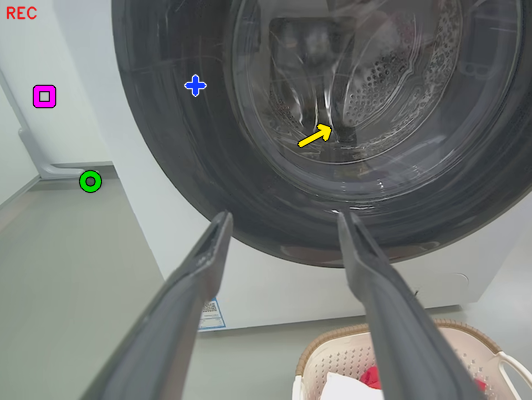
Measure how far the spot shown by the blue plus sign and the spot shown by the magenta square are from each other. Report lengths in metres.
approx 0.94 m
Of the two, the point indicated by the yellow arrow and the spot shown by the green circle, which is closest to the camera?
It looks like the point indicated by the yellow arrow is nearer.
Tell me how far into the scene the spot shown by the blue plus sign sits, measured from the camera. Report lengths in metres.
Depth: 0.28 m.
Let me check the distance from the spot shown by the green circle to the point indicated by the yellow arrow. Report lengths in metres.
It's about 1.01 m.
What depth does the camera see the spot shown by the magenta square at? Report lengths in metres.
Roughly 0.92 m from the viewpoint.
